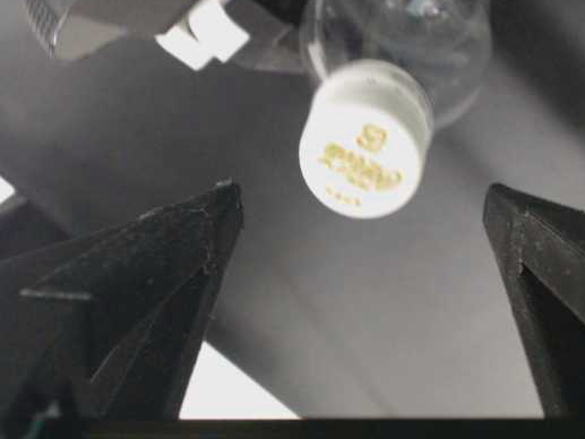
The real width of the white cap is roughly 29 millimeters.
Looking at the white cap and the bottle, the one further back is the bottle.
